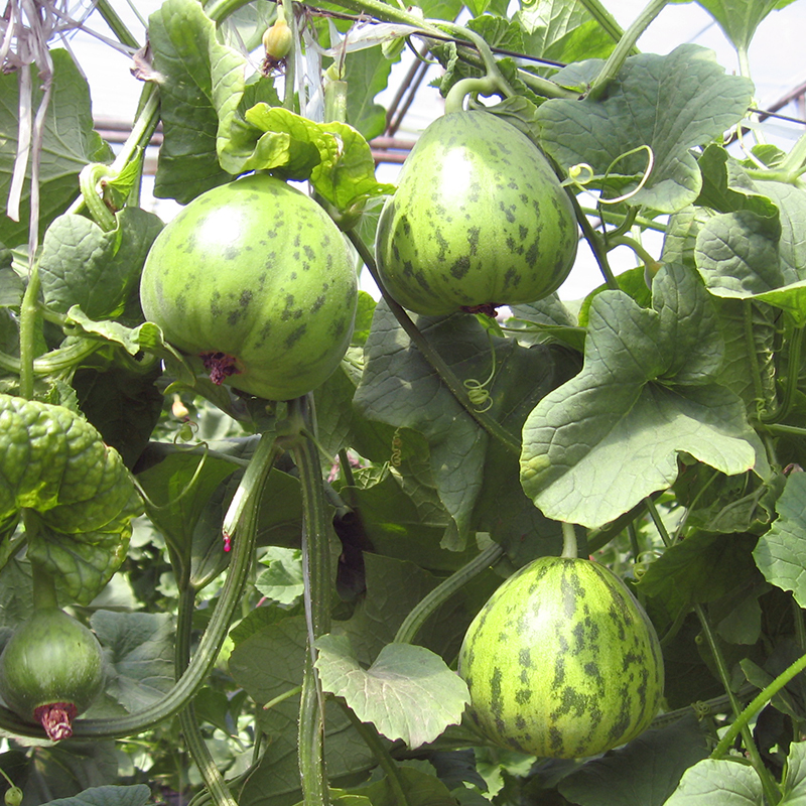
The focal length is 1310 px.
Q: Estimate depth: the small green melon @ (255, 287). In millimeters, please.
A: Close to 599 mm.
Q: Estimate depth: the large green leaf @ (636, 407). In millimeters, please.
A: Close to 678 mm.
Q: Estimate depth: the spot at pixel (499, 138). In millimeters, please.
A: Close to 679 mm.
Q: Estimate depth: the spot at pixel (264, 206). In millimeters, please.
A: Close to 617 mm.
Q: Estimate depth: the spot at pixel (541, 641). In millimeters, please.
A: Close to 625 mm.
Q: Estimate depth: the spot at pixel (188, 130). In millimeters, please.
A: Close to 684 mm.
